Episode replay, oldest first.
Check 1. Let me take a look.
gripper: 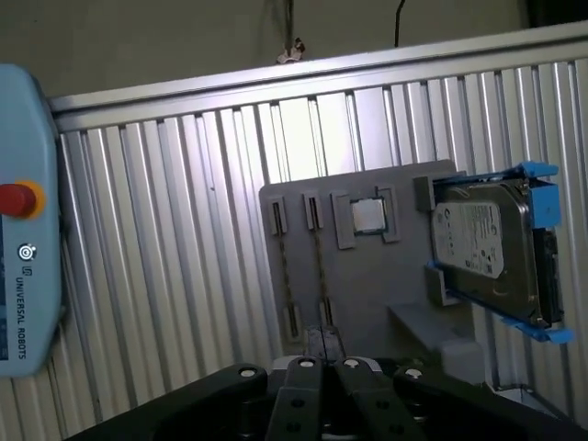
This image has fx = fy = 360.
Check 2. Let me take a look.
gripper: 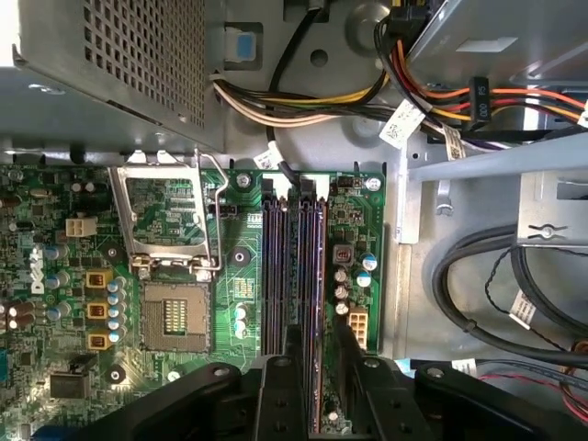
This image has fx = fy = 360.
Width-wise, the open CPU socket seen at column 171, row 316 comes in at 3.9 centimeters.
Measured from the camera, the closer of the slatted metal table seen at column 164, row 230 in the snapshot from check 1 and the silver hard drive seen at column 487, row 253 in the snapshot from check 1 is the silver hard drive.
